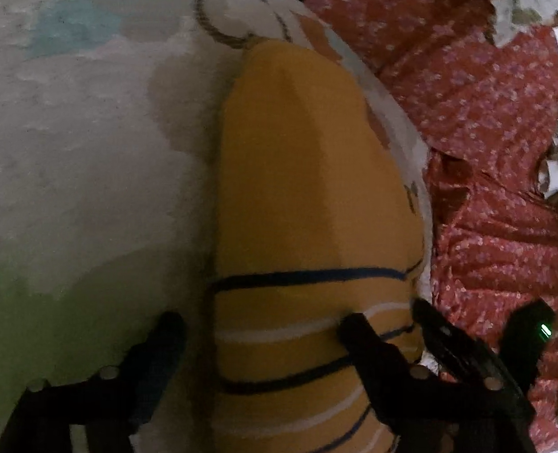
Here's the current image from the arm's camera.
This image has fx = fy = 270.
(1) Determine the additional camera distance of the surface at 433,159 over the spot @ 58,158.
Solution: 0.45 m behind.
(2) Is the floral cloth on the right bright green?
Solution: No, it's red.
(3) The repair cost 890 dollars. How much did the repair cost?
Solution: The repair cost 890 dollars.
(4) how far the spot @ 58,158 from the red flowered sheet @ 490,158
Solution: Around 0.72 m, point to point.
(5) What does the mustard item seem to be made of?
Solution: It seems to be made of soft knitted fabric.
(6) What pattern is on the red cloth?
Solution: The red cloth has a small floral pattern.
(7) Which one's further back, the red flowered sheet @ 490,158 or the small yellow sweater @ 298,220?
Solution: The red flowered sheet is the more distant one.
